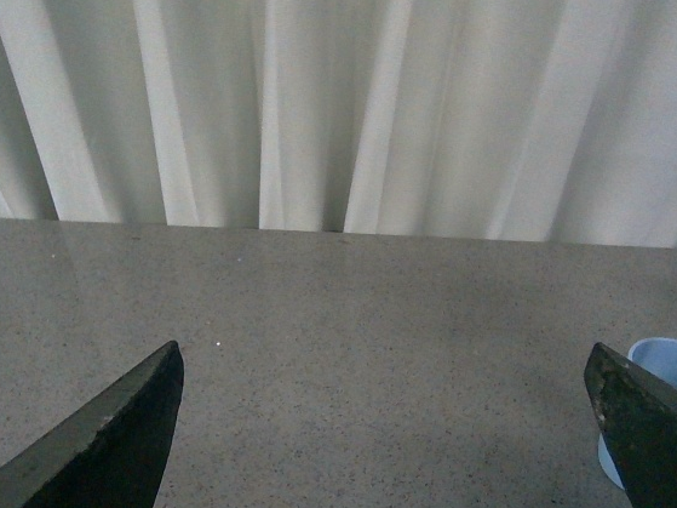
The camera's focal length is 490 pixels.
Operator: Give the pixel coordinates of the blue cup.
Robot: (663, 366)
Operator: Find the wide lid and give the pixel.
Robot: There isn't a wide lid in this view.
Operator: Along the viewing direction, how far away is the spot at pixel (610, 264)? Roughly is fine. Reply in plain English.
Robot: It's 64 centimeters away.
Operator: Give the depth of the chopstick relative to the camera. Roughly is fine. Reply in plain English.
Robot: I can't tell, because I don't see any chopstick.
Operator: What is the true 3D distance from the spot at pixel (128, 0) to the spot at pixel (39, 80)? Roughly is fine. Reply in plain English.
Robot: Around 14 centimeters.
